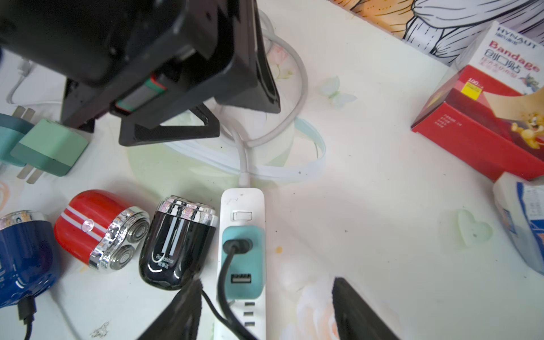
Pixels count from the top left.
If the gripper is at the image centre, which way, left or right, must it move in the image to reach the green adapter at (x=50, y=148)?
left

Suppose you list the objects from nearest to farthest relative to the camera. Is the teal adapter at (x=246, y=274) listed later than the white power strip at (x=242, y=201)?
no

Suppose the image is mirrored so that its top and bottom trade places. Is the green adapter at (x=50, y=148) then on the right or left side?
left

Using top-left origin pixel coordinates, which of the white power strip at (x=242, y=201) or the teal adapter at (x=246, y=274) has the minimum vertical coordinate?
the white power strip

